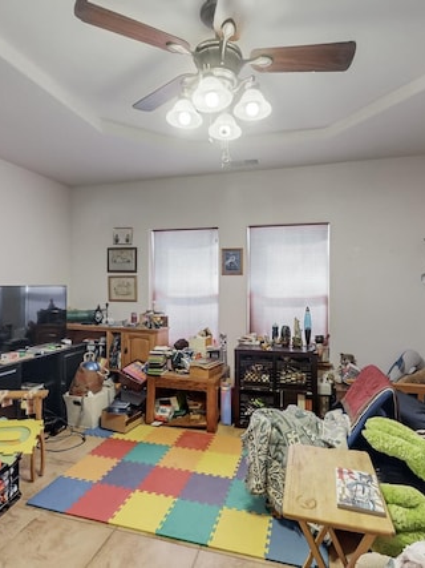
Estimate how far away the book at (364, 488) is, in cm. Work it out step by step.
Endpoints: (336, 502), (384, 503)
Real size ≈ 19.1 cm
Size in pixels = √((384 - 336)² + (503 - 502)²) = 48 px
Focal length ≈ 350 px
Depth = focal length × real size / size in pixels = 350 × 19.1 / 48 = 139.3 cm
